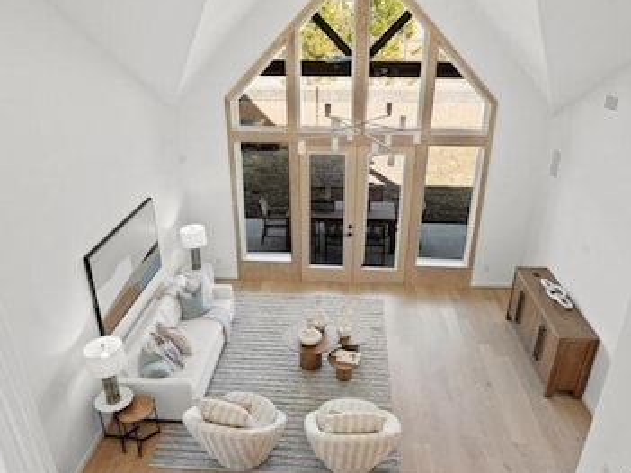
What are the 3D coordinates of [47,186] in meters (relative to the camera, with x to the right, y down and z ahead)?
(-2.03, -0.38, 3.98)

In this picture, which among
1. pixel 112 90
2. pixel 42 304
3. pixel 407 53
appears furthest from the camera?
pixel 407 53

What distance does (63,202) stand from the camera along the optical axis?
4.20 meters

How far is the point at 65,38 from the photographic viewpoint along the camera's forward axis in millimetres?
4261

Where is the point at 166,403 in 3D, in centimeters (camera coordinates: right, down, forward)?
(-139, 157, 483)

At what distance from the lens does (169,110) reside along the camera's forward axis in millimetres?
6649

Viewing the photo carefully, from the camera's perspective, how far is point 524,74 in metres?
6.30

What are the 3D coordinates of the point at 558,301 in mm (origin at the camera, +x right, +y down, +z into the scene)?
(2640, 710, 5643)

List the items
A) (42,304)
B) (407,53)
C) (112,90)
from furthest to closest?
(407,53) > (112,90) > (42,304)

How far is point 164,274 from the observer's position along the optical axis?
6404mm

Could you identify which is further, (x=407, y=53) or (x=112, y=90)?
(x=407, y=53)

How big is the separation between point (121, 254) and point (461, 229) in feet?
14.8

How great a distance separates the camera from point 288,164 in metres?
7.02

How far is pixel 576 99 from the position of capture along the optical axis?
586cm

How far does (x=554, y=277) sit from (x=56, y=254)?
5.30 meters

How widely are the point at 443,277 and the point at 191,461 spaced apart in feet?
14.1

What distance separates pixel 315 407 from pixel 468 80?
4.29 m

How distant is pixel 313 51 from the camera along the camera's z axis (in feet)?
21.4

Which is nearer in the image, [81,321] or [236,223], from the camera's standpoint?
[81,321]

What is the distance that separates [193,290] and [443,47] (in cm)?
412

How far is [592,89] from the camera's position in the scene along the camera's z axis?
18.0ft

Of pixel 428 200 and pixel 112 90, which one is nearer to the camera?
pixel 112 90

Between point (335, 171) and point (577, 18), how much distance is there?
11.2 feet
